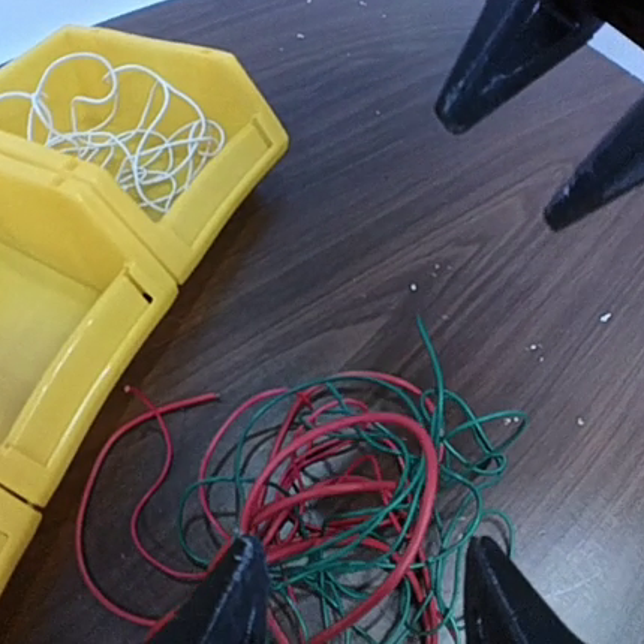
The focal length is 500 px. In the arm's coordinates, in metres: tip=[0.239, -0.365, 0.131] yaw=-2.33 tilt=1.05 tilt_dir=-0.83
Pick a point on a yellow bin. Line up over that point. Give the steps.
Yellow bin: at (178, 235)
Where the gripper would land: (329, 587)
Offset right in the picture ≈ -0.080 m
Offset up in the picture ≈ 0.147 m
Picture right, in the arm's axes = (cos(yaw), sin(yaw)) = (cos(-2.33), sin(-2.33)) = (-0.688, -0.725)
Picture up, in the arm's axes = (-sin(yaw), cos(yaw)) = (0.725, -0.688)
Move = offset right × picture right + offset up × picture up = -0.080 × (-0.688, -0.725) + 0.147 × (0.725, -0.688) = (0.162, -0.043) m
Target = tip + move = (0.239, -0.365) + (0.162, -0.043) = (0.401, -0.408) m
Length of the move = √(0.162² + (-0.043)²) = 0.168 m
Lined up to begin with (within 0.02 m)? 0.168 ≥ 0.02, so no
